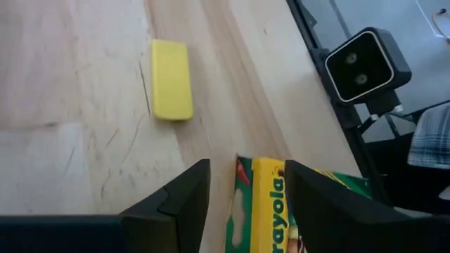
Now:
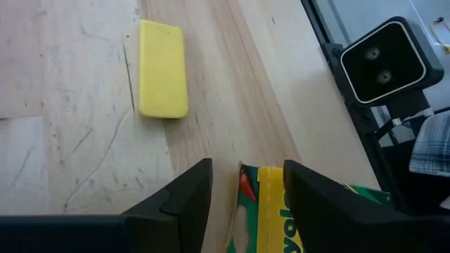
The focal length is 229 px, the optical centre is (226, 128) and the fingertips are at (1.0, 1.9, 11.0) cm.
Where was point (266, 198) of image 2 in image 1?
[259, 183]
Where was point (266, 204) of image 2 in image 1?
[258, 188]
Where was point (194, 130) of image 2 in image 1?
[198, 128]
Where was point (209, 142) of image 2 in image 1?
[211, 138]
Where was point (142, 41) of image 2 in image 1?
[154, 57]
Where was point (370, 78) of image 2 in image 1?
[350, 80]
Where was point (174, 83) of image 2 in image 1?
[180, 91]
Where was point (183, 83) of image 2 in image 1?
[189, 91]
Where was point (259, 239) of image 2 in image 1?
[253, 216]
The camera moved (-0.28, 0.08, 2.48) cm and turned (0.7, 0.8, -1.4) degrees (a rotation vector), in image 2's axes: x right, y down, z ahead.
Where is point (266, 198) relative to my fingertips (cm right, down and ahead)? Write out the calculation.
In image 1: (259, 183)
Lens distortion: small
With the camera's turn undone = (259, 183) rotated by (-0.7, -0.8, 1.4) degrees = (254, 187)
Parallax in x = 254 - 266 = -12 px
Pixels from centre = 254 - 226 = 28 px
Depth = (focal length * move right - pixels from centre * move ahead) / parallax = (229 * (-0.28) - 28 * 2.48) / (-12) = (-64.12 - 69.44) / (-12) = -133.56 / (-12) = 11.1 cm
Right of the camera = (x - centre x) * depth / focal length = (266 - 226) * 11.1 / 229 = 1.9 cm
Down from the camera = (y - centre y) * depth / focal length = (198 - 128) * 11.1 / 229 = 3.4 cm
Offset = (right, down, depth) - fingertips = (1.9, 3.4, 11.1) - (1.0, 1.9, 11.0) = (0.9, 1.5, 0.1) cm
If I closed now, would that point be between the fingertips? maybe
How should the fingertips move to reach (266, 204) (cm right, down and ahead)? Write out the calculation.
In image 1: (258, 188)
Lens distortion: small
With the camera's turn undone = (258, 188) rotated by (-0.7, -0.8, 1.4) degrees = (253, 192)
Parallax in x = 253 - 266 = -13 px
Pixels from centre = 253 - 226 = 27 px
Depth = (focal length * move right - pixels from centre * move ahead) / parallax = (229 * (-0.28) - 27 * 2.48) / (-13) = (-64.12 - 66.96) / (-13) = -131.08 / (-13) = 10.1 cm
Right of the camera = (x - centre x) * depth / focal length = (266 - 226) * 10.1 / 229 = 1.8 cm
Down from the camera = (y - centre y) * depth / focal length = (204 - 128) * 10.1 / 229 = 3.4 cm
Offset = (right, down, depth) - fingertips = (1.8, 3.4, 10.1) - (1.0, 1.9, 11.0) = (0.8, 1.5, -0.9) cm
If I closed now, would that point be between the fingertips? maybe
